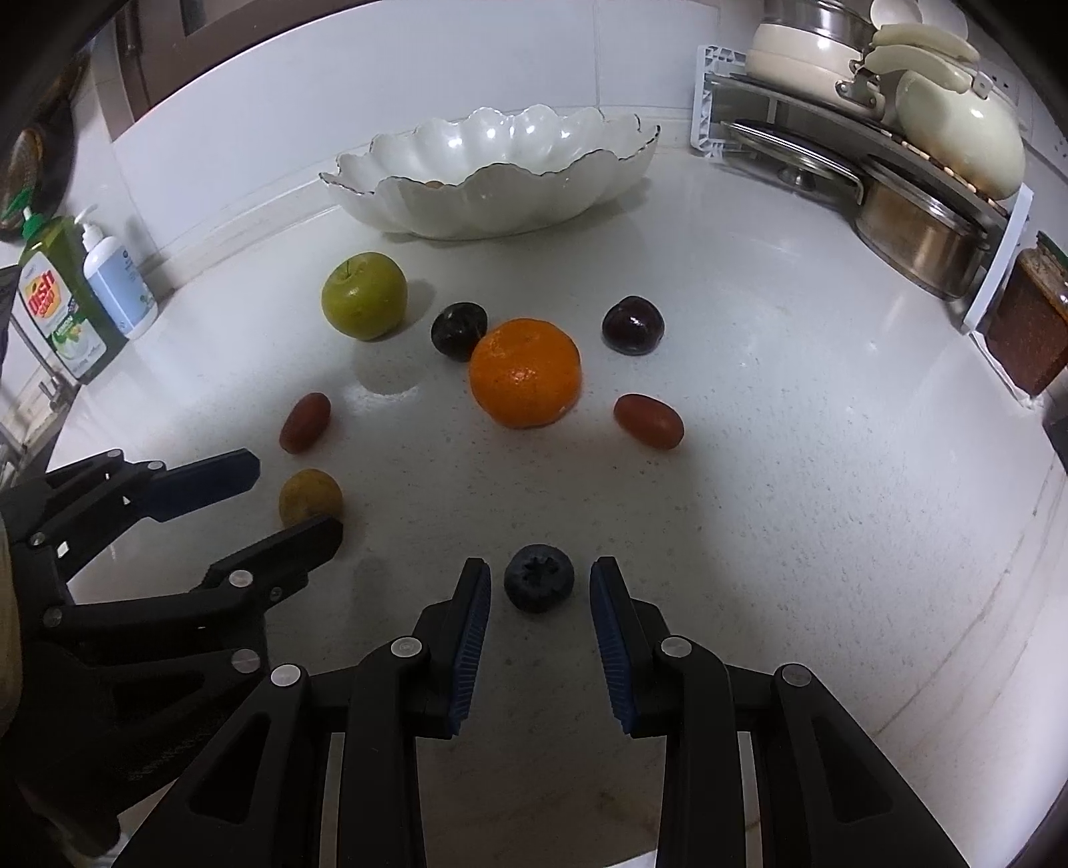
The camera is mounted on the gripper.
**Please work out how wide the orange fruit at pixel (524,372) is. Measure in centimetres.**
4.3 centimetres

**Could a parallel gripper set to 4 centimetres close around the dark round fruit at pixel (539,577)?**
yes

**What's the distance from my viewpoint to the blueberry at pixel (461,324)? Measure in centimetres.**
18.2 centimetres

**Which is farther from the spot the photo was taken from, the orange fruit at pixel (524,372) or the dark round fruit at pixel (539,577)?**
the orange fruit

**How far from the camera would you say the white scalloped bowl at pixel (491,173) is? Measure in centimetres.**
18.7 centimetres

